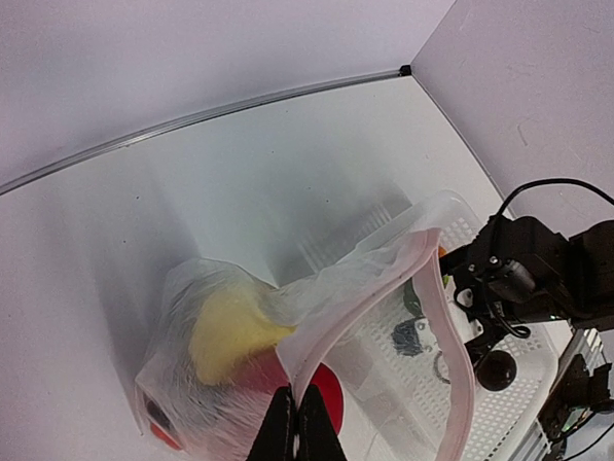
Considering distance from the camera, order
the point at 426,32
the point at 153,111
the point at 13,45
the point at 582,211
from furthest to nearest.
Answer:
the point at 426,32, the point at 582,211, the point at 153,111, the point at 13,45

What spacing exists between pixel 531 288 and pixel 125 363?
1.395 ft

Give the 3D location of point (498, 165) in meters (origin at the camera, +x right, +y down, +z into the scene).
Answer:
(0.419, -0.140, 0.679)

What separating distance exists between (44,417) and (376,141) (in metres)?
0.66

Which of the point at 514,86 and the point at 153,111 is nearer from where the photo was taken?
the point at 153,111

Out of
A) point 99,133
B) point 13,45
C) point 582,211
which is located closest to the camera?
point 13,45

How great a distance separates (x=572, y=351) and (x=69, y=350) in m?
0.89

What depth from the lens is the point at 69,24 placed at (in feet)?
0.87

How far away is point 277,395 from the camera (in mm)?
85

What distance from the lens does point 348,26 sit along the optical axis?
20.56 inches

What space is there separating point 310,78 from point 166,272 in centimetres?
43.2

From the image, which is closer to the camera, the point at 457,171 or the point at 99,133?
the point at 99,133

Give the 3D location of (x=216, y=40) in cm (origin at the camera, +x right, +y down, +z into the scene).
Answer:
(-12.2, -25.7, 41.5)

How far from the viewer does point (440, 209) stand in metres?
0.49

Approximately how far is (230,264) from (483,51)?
63.6 centimetres

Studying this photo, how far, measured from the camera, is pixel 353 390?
391 millimetres

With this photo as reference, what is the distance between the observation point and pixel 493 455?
34.8 cm

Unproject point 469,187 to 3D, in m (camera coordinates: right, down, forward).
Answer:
(0.324, -0.083, 0.643)

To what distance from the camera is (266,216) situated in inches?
19.08

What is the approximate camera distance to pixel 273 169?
518 millimetres

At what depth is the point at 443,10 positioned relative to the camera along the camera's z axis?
23.52 inches

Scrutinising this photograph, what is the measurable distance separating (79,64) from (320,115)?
399 millimetres

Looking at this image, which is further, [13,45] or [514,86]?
[514,86]
